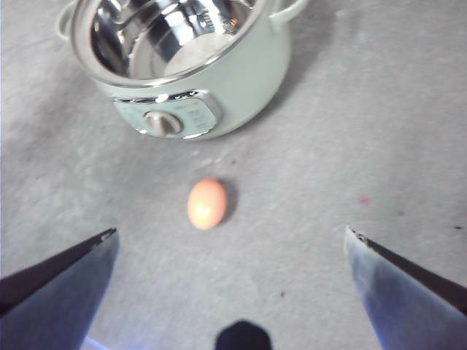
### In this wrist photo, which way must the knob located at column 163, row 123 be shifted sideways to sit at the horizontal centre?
Right

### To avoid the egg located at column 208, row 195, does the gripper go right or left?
Right

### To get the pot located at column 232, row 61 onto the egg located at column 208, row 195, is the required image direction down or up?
Down

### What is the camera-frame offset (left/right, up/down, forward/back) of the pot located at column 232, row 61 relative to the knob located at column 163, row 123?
Right by 2.9 in, up by 2.1 in, back by 1.3 in

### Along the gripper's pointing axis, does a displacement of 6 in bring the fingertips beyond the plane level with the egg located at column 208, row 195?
No

